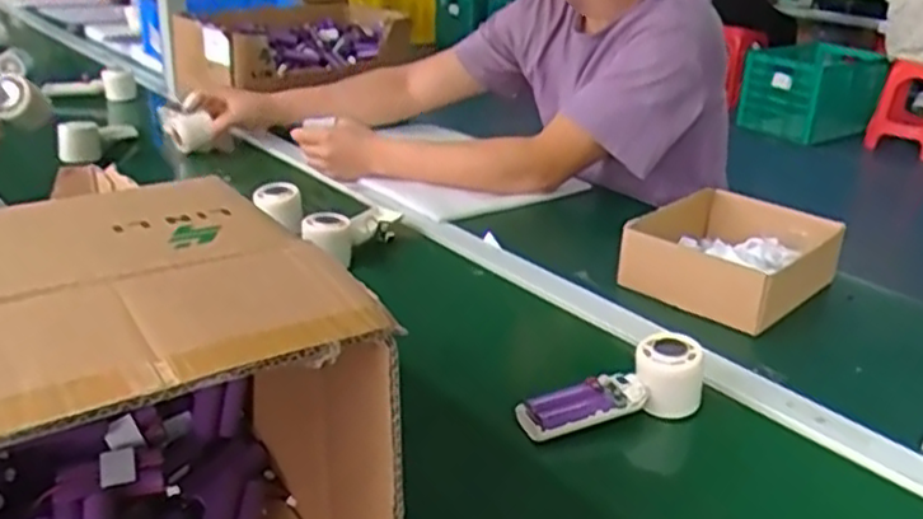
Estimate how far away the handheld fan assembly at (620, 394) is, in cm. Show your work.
Endpoints: (514, 409), (703, 376)
True size ≈ 16.1 cm
Apparent size = √((703 − 514)² + (409 − 376)²) = 192 px
Focal length ≈ 850 px
Depth = focal length × true size / apparent size = 850 × 16.1 / 192 = 71.3 cm
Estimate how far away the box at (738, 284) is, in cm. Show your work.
Endpoints: (623, 225), (830, 283)
True size ≈ 24.3 cm
Apparent size = √((830 − 623)² + (283 − 225)²) = 215 px
Depth = focal length × true size / apparent size = 850 × 24.3 / 215 = 96.1 cm
